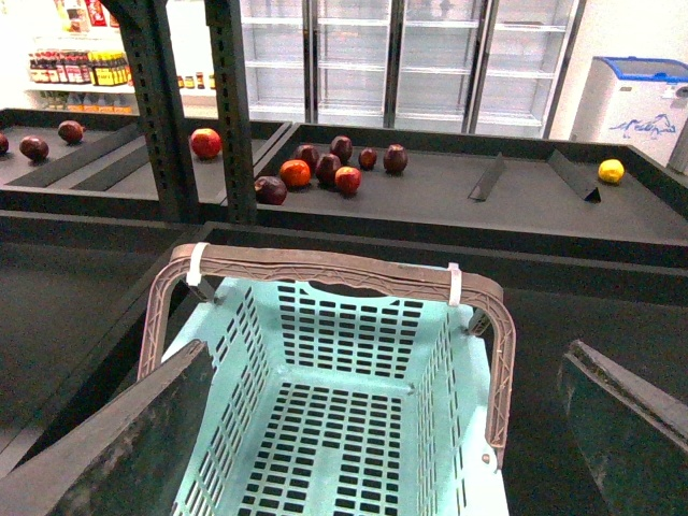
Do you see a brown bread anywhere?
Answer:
Nope.
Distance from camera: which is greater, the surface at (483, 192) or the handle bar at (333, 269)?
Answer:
The surface at (483, 192).
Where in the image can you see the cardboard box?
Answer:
Not in this picture.
